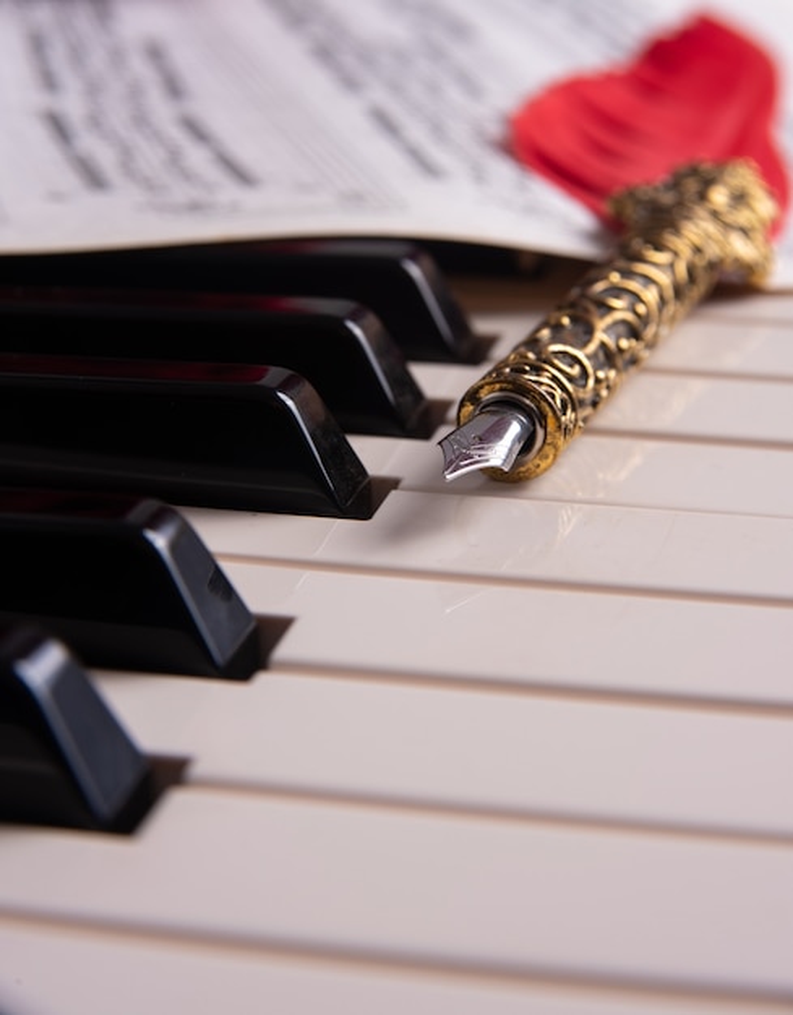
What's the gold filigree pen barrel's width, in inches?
0.5 in.
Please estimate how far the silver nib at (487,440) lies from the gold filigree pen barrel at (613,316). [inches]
1.6 in.
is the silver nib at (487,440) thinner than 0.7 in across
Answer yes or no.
Yes.
